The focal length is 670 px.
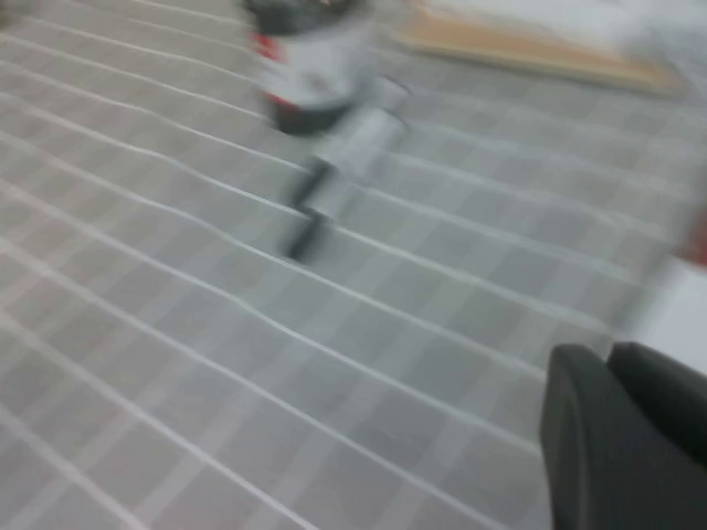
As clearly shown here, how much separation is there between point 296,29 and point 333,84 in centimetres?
4.7

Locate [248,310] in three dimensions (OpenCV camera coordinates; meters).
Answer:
(-0.054, 0.022, 0.372)

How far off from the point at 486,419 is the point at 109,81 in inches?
19.03

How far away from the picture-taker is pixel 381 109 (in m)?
0.474

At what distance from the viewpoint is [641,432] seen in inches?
3.45

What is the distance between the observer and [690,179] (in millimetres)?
389

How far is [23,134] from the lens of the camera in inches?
22.35

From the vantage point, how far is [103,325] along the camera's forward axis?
0.384m

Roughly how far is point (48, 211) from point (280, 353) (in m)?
0.237

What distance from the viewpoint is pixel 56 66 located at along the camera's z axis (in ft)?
2.154

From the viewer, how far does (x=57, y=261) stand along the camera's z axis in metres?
0.434

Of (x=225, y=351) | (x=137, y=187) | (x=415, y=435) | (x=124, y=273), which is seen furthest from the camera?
(x=137, y=187)

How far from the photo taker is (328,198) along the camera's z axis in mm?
430

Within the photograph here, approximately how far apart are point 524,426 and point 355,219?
172mm

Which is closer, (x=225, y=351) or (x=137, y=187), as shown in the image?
(x=225, y=351)

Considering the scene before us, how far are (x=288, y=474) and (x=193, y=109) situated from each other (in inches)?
13.81

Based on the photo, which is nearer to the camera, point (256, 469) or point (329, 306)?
point (256, 469)

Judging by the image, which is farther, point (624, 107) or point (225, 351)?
point (624, 107)

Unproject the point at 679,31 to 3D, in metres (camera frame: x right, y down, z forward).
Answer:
(0.223, -0.161, 0.448)

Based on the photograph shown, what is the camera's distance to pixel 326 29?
0.433 metres

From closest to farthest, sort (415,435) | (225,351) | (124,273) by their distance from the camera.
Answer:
(415,435), (225,351), (124,273)

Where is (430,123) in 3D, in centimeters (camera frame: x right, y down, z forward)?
(6.1, -10.6, 47.3)

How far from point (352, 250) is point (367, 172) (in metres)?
0.075
